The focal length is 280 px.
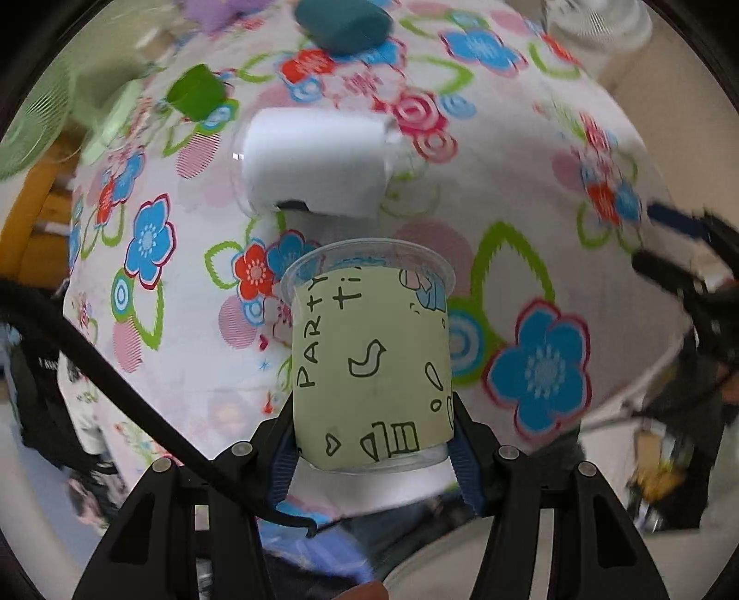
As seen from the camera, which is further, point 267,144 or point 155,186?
point 155,186

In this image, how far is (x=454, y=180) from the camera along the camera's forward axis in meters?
0.167

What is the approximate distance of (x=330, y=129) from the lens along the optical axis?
112 mm

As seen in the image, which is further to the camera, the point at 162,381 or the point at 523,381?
the point at 162,381

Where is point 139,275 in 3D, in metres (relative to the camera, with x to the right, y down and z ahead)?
(-0.225, -0.045, 0.204)

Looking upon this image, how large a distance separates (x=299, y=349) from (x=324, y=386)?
18 millimetres

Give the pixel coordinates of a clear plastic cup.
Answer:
(369, 350)

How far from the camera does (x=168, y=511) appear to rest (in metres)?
0.046

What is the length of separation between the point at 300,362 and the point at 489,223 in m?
0.145

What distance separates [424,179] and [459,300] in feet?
0.273

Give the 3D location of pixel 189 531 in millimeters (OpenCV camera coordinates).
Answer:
(-54, 61, 52)

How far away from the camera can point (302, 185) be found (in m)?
0.128

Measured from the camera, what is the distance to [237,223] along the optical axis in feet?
0.614

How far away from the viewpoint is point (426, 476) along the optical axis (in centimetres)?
17.3

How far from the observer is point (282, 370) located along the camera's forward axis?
0.184 m

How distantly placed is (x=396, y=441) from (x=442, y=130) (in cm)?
19.9

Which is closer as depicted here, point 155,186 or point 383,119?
point 383,119

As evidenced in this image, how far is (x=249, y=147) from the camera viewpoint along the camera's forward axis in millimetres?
113
